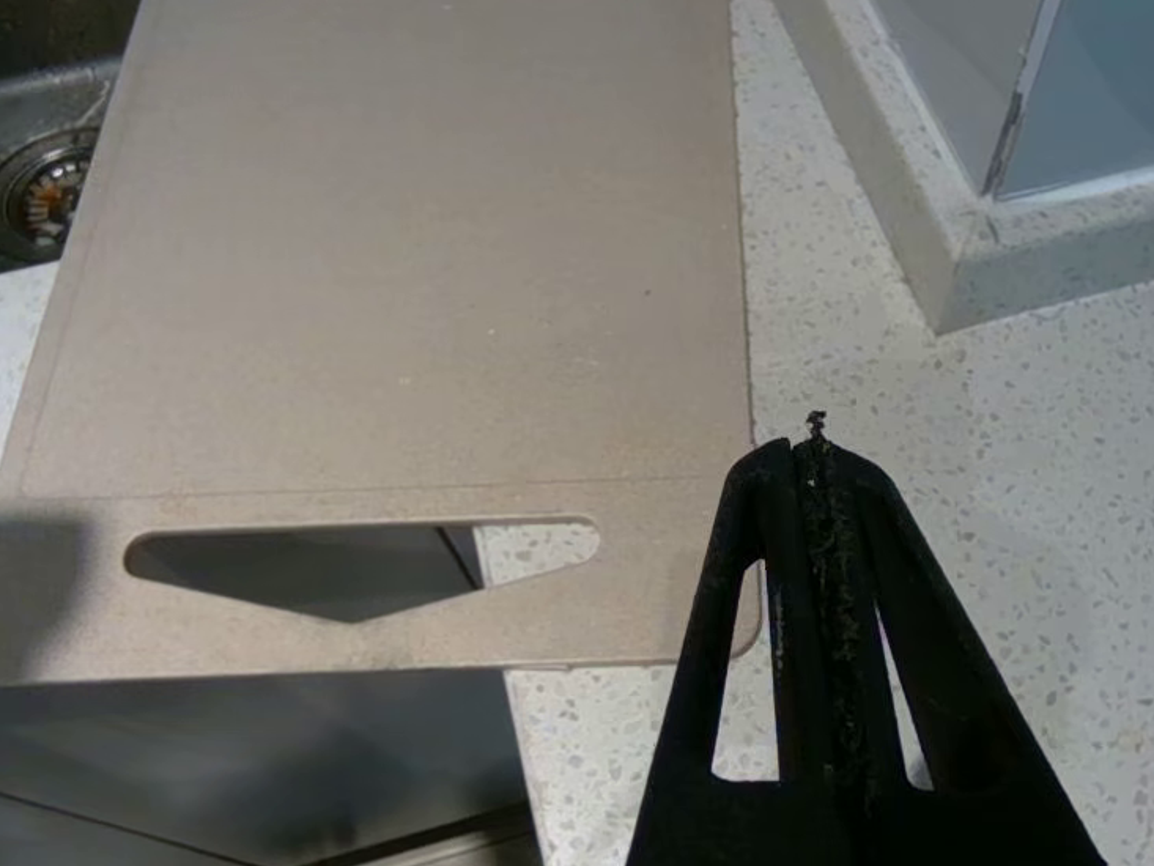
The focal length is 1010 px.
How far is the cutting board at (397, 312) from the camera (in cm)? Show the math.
True size ~ 26.2 cm
Edge pixels: (48, 312), (743, 312)
Size in the image = 743 - 48 = 695 px
Depth = focal length * true size / size in the image = 1010 * 26.2 / 695 = 38.1 cm
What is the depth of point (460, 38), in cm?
43.3
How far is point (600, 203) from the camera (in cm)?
39.6
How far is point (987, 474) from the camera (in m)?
0.350
